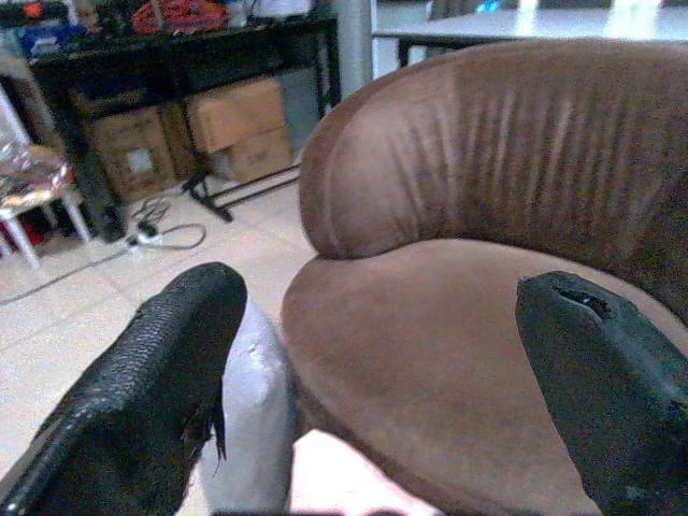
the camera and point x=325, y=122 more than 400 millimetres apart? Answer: Yes.
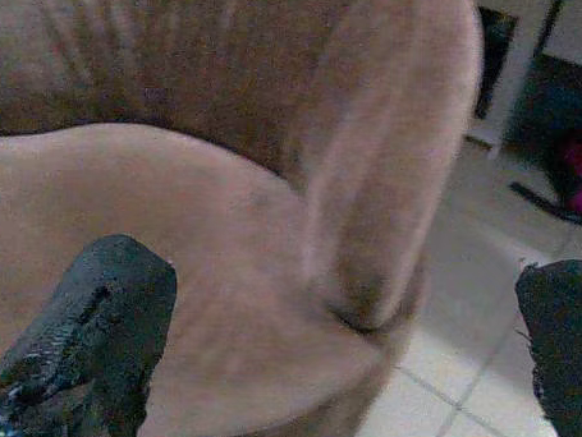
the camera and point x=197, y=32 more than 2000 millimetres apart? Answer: No.
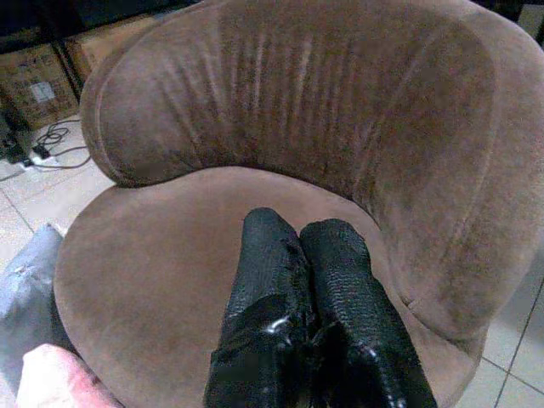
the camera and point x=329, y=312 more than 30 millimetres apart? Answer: Yes.
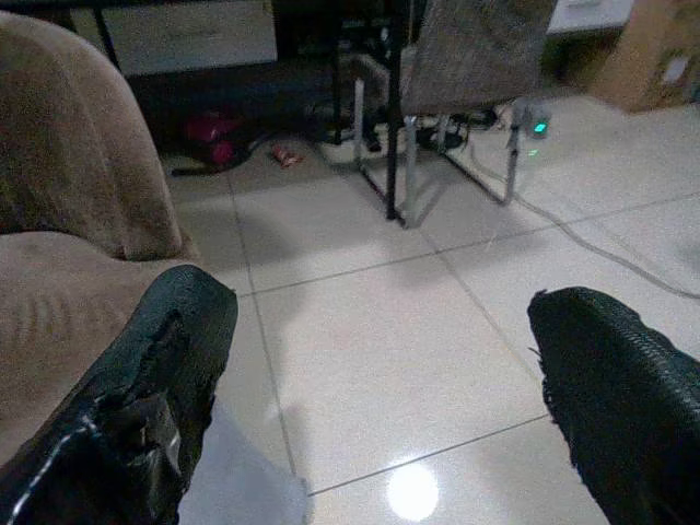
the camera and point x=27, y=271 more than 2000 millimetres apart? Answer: No.
